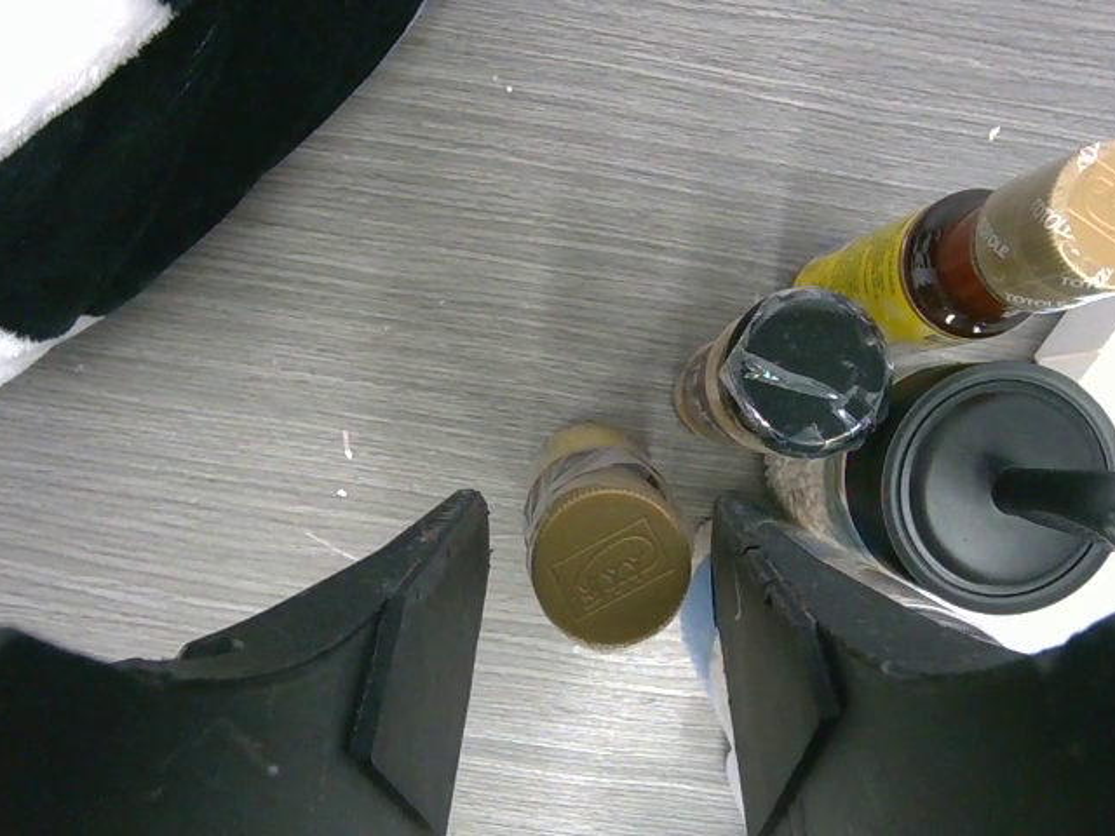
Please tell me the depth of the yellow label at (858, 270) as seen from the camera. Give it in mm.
210 mm
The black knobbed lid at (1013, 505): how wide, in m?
0.06 m
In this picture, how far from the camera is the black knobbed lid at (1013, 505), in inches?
7 in
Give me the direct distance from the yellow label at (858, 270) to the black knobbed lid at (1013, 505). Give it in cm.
8 cm
